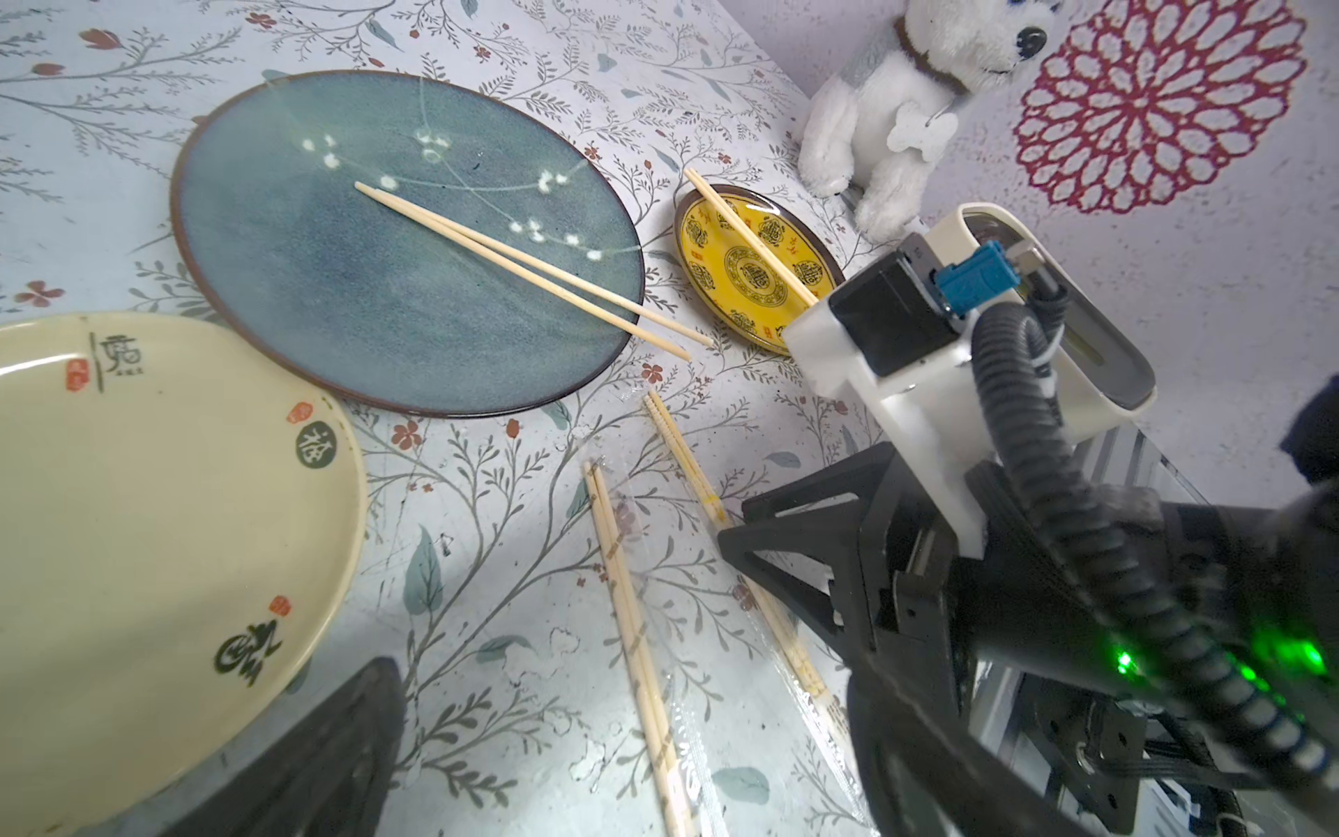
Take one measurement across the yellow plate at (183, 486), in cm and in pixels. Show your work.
Real size ≈ 13.9 cm
Edges: (183, 318), (183, 771)
Apparent size = 771 - 318 = 453 px
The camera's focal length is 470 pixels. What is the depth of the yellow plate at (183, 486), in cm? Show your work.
Depth = focal length × real size / apparent size = 470 × 13.9 / 453 = 14.4 cm
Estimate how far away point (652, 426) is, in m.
0.249
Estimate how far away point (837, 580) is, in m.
0.180
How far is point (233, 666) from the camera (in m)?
0.145
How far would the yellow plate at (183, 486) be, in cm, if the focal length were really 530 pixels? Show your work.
Depth = focal length × real size / apparent size = 530 × 13.9 / 453 = 16.3 cm
